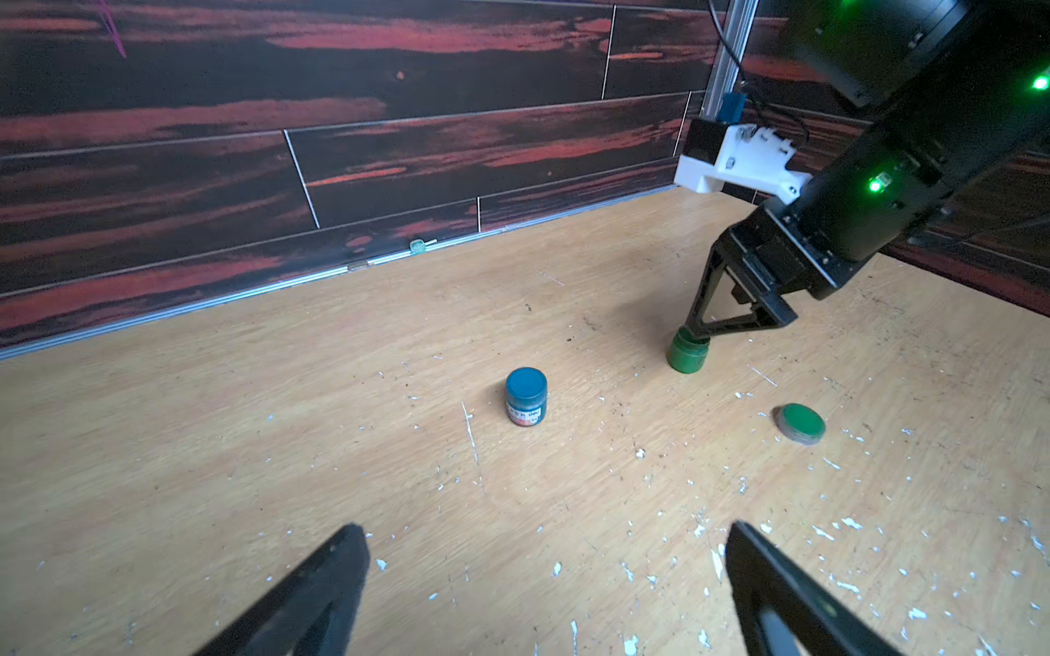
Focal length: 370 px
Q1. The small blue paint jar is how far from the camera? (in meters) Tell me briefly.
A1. In this image, the depth of the small blue paint jar is roughly 0.29 m.

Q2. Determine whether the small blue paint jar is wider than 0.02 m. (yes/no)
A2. yes

